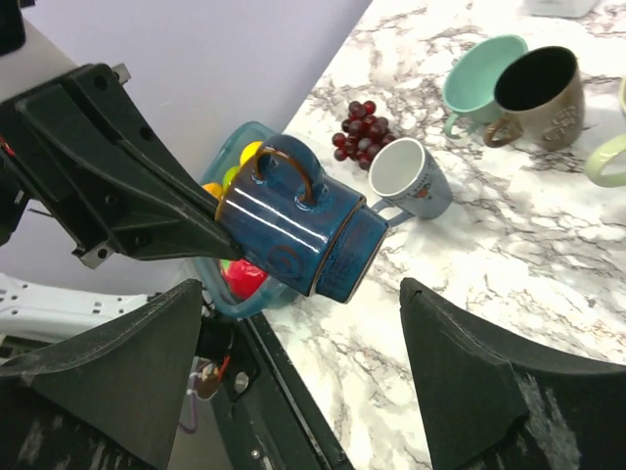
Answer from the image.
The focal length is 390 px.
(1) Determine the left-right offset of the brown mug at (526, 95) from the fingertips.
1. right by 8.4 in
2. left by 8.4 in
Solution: 1. right by 8.4 in
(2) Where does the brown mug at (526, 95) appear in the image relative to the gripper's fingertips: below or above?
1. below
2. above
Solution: 2. above
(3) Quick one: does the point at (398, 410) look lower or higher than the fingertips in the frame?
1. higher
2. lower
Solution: 2. lower
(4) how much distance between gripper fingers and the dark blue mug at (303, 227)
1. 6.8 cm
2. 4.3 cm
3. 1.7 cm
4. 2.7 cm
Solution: 2. 4.3 cm
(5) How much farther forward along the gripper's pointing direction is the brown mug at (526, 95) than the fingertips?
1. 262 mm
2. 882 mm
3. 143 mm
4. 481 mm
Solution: 1. 262 mm
